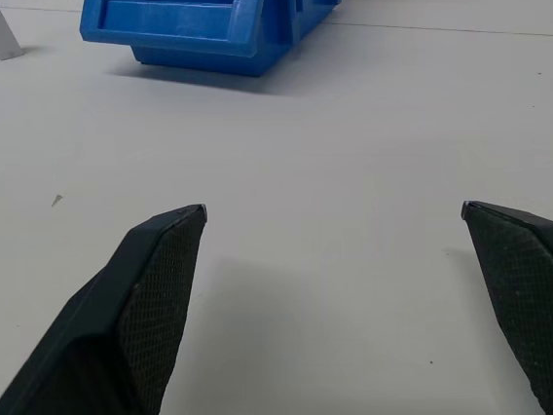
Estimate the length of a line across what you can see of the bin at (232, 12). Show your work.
Real span ≈ 16.5 cm
Edges: (82, 12), (330, 12)
Apparent span = 330 - 82 = 248 px
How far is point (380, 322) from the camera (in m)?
0.103
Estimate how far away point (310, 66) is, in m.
0.230
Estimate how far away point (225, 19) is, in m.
0.193
